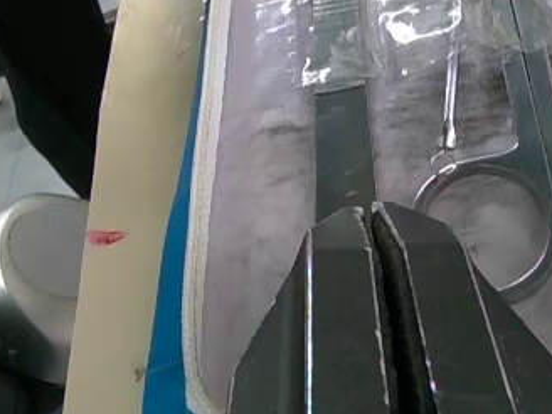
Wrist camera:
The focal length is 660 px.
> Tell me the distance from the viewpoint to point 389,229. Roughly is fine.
The depth is 0.08 metres.
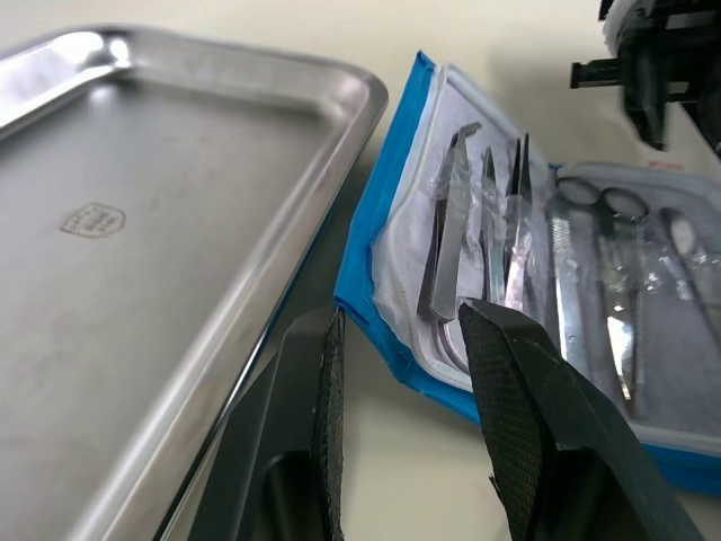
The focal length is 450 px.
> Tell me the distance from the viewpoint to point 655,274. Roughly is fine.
The depth is 0.18 metres.
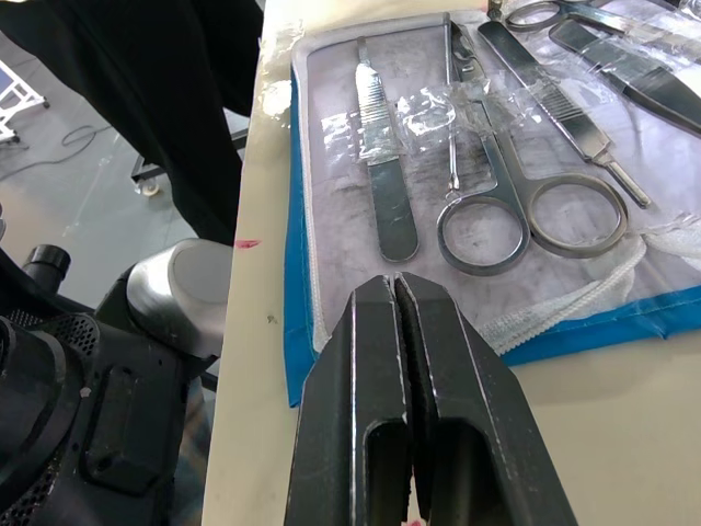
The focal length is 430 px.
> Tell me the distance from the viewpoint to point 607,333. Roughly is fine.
The depth is 0.10 metres.
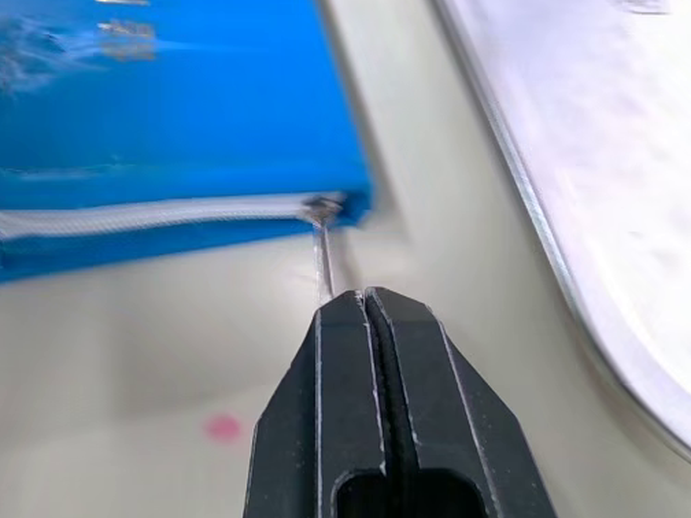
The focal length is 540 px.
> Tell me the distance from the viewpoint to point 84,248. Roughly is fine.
The depth is 0.11 metres.
